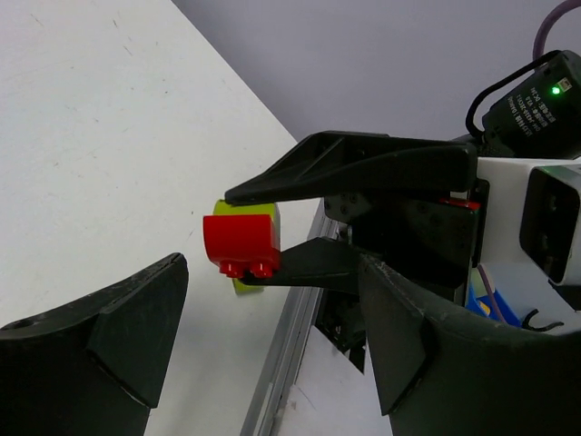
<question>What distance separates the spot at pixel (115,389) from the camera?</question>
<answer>88 millimeters</answer>
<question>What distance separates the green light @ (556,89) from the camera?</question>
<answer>192 millimeters</answer>
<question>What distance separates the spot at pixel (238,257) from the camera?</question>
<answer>178 millimeters</answer>
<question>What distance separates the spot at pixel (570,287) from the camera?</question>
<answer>144 millimeters</answer>
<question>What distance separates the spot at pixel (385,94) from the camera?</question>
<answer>658 millimeters</answer>
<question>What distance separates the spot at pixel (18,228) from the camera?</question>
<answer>288 millimeters</answer>
